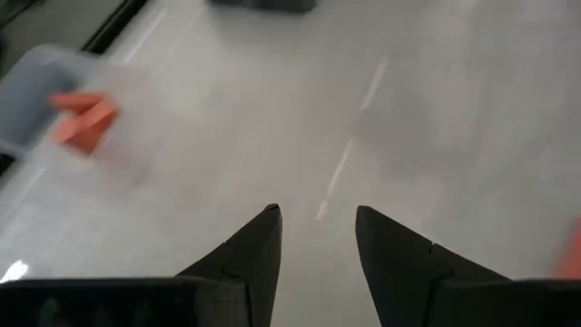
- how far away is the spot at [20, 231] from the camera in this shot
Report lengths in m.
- I'd estimate 0.323 metres.
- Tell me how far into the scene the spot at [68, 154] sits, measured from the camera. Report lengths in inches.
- About 14.0 inches.
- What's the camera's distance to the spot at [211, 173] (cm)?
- It's roughly 30.6 centimetres from the lens.
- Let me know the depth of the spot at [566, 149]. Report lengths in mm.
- Roughly 247 millimetres.
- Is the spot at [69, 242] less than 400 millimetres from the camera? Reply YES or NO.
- YES
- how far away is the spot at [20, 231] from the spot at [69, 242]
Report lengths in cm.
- ~7.0 centimetres
